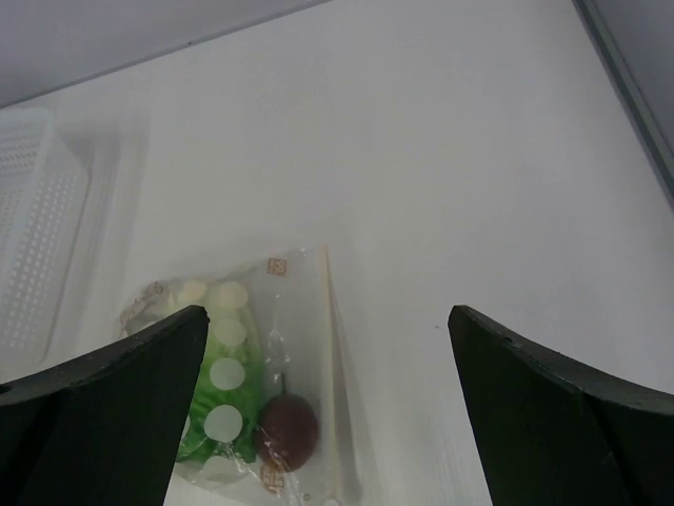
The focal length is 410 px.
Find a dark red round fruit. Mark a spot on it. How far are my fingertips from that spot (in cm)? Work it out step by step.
Where the fingertips would meet: at (326, 312), depth ≈ 14.9 cm
Dark red round fruit: at (286, 434), depth ≈ 34.5 cm
Ahead = object depth - fingertip depth = 34.5 - 14.9 = 19.6 cm
Right of the fingertips ≈ -3.8 cm
Down from the fingertips ≈ 13.0 cm
Straight-line distance = √(ahead² + right² + down²) = √(19.6² + (-3.8)² + 13.0²) = 23.8 cm
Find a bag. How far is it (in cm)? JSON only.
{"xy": [258, 443], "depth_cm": 34.0}
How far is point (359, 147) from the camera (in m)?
0.497
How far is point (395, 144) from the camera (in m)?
0.485
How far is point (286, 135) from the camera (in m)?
0.531
